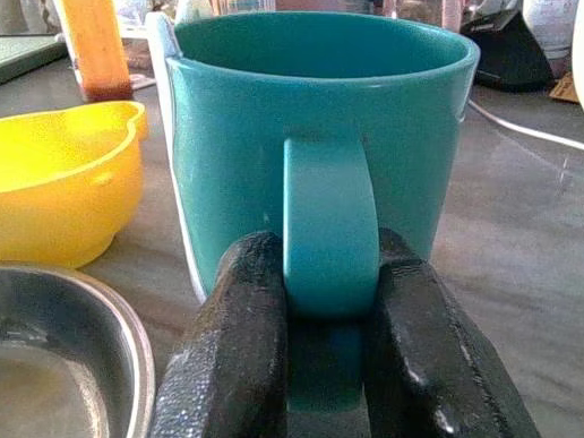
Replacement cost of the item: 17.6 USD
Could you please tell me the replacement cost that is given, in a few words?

17.6 USD

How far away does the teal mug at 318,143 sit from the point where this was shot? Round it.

~8 cm

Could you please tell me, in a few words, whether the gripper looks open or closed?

Partly closed, around the mug's handle.

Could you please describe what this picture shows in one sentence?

A gripper with two dark fingers is at the handle of a teal mug on a grey surface, with a yellow bowl-like container and a metal bowl to the left and assorted items in the background.

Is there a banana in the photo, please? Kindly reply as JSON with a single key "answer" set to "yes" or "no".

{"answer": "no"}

